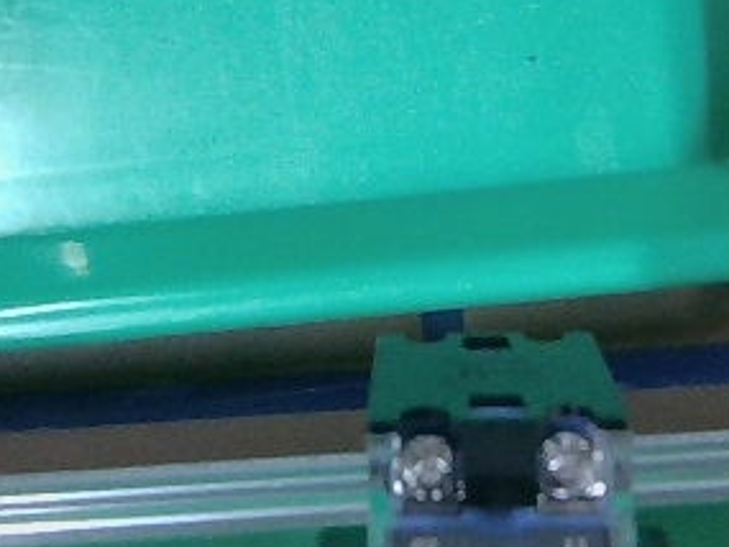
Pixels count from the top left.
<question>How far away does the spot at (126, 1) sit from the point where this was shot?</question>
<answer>about 263 mm</answer>
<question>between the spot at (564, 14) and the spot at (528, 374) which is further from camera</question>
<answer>the spot at (564, 14)</answer>
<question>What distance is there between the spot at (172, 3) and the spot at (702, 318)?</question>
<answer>about 140 mm</answer>
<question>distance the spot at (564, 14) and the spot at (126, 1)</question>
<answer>about 97 mm</answer>
